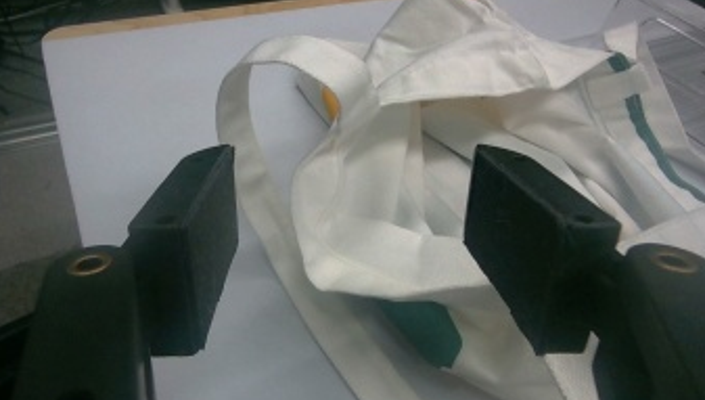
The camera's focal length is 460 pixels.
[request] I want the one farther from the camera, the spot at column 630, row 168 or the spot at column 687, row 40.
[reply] the spot at column 687, row 40
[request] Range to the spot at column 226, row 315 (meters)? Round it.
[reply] roughly 0.23m
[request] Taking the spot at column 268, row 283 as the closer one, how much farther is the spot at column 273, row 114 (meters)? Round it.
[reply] roughly 0.10m
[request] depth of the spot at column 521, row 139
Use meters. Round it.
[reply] roughly 0.33m
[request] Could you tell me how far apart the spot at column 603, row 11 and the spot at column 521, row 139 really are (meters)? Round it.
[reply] roughly 0.39m
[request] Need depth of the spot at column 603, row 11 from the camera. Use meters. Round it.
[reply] roughly 0.59m
